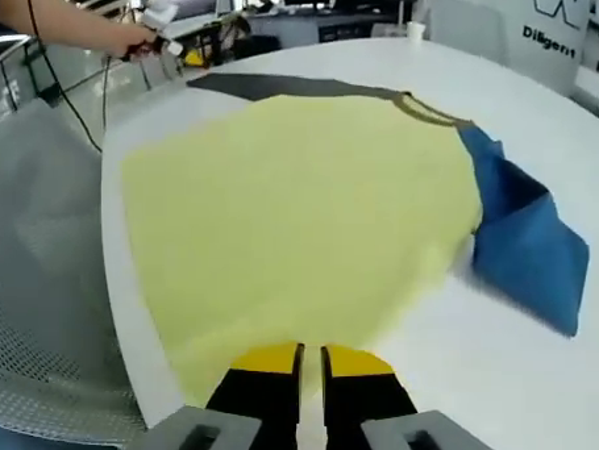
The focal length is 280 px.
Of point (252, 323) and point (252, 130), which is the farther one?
point (252, 130)

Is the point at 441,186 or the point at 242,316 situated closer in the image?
the point at 242,316

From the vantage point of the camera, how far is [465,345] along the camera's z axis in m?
0.14

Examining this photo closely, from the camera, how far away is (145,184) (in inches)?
11.32

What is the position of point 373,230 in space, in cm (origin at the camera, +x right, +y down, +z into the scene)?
(5.8, 0.5, 21.5)

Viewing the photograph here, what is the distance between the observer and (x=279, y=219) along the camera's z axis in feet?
0.76

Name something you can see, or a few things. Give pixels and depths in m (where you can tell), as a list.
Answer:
- blue sleeve [528, 236]: 0.143 m
- mesh chair [1, 308]

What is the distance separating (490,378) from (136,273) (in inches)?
10.67

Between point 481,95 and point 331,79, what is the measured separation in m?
0.31

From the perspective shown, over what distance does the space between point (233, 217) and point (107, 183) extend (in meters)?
0.22

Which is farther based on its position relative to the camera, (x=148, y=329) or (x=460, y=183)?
(x=460, y=183)

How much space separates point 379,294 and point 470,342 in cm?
7.1

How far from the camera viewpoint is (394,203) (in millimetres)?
235

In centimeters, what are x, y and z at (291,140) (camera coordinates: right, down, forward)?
(-1.0, -10.0, 31.9)

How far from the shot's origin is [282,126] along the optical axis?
0.35 metres

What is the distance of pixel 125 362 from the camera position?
0.15 metres

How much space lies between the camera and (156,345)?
0.524 ft

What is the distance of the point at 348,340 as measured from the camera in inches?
6.16
